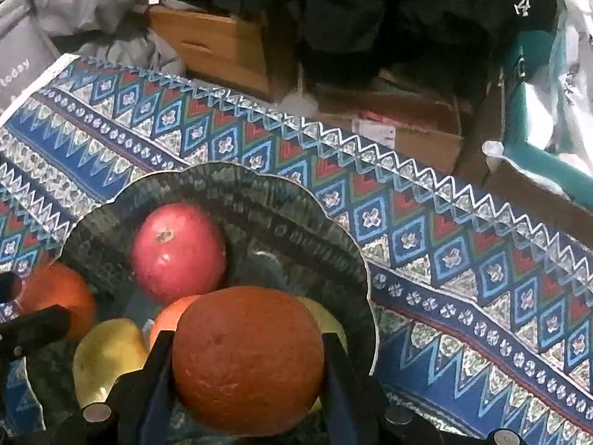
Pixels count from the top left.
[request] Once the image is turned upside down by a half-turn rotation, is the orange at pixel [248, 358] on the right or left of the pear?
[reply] left
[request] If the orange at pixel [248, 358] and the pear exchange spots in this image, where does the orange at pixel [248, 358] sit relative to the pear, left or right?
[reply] left
